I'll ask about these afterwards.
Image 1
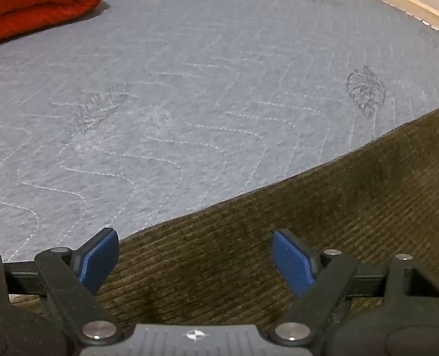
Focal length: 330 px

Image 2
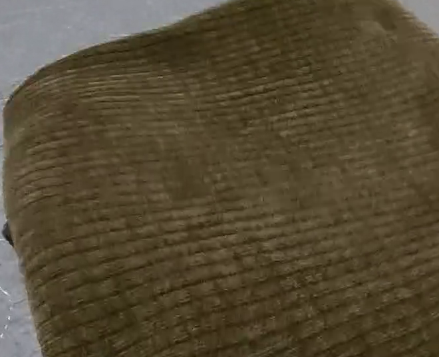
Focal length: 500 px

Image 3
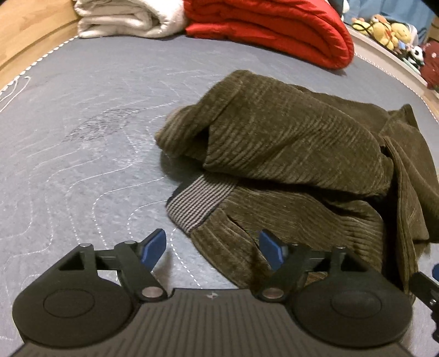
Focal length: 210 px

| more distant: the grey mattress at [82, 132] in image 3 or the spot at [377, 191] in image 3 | the grey mattress at [82, 132] in image 3 |
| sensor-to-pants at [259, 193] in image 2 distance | 21.6 centimetres |
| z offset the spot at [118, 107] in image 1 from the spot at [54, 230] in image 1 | 13.9 centimetres |
